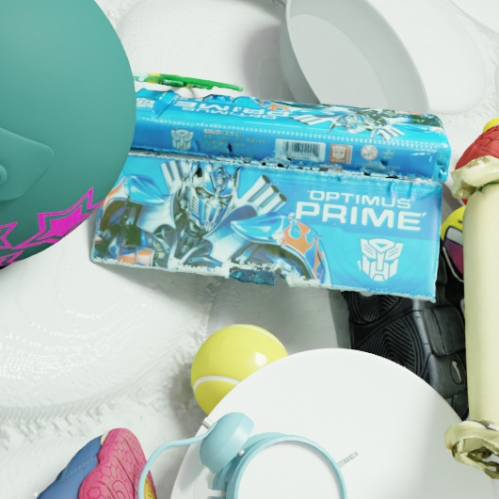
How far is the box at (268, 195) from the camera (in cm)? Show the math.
Endpoints: (95, 215), (439, 250)
Physical span ≈ 24.7 cm
Span in the image = sqrt((439 - 95)^2 + (250 - 215)^2) = 346 px
Focal length ≈ 860 px
Depth = focal length * physical span / span in the image = 860 * 24.7 / 346 = 61.4 cm
